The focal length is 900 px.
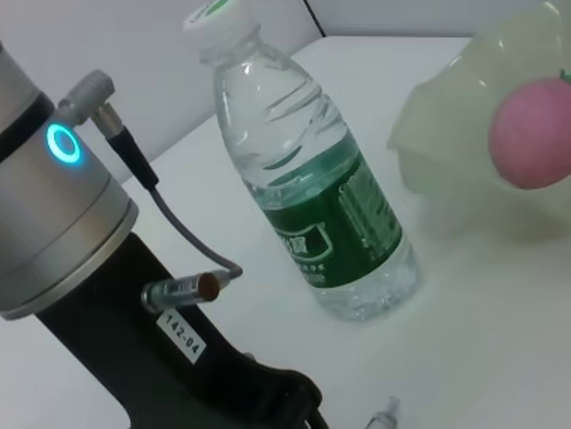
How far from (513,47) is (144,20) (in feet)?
1.389

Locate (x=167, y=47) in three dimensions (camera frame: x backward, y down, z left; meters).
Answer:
(-0.896, -0.162, 0.115)

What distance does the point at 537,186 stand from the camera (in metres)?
0.464

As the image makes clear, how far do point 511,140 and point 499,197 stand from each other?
0.167 feet

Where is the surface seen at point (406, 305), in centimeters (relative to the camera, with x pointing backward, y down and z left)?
(-48.2, 4.9, -6.5)

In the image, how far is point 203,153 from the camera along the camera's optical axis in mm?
851

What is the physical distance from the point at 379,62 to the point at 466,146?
0.291 m

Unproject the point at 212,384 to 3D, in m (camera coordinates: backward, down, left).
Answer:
(-0.309, 0.058, 0.025)

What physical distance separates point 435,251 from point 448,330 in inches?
3.03

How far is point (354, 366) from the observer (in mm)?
462

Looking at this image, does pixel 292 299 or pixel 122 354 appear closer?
pixel 122 354

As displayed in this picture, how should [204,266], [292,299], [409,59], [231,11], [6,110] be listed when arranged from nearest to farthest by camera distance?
[6,110] → [231,11] → [292,299] → [204,266] → [409,59]

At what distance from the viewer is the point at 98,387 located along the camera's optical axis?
58.2 centimetres

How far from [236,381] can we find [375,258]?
16.7 cm

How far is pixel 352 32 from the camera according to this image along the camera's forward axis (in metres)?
0.912

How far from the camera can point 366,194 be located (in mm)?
457

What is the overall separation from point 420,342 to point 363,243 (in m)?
0.057

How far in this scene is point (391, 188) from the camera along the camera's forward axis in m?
0.603

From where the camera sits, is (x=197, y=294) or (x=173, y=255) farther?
(x=173, y=255)

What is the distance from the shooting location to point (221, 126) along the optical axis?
1.486ft

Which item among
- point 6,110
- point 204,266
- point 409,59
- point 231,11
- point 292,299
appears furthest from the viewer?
point 409,59

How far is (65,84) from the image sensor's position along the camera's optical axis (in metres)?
0.858

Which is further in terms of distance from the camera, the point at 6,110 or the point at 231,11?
the point at 231,11
